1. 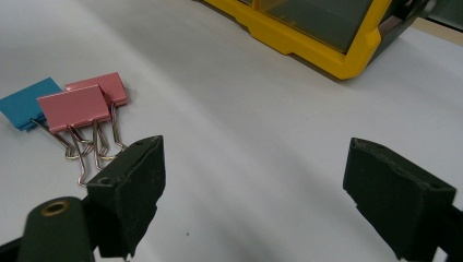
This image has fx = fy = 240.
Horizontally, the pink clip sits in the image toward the left.
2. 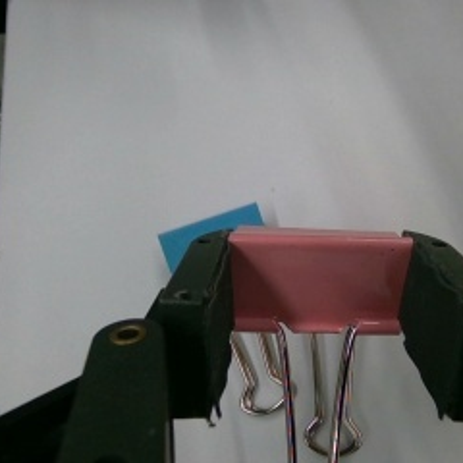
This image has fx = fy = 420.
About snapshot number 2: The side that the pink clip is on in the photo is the right.
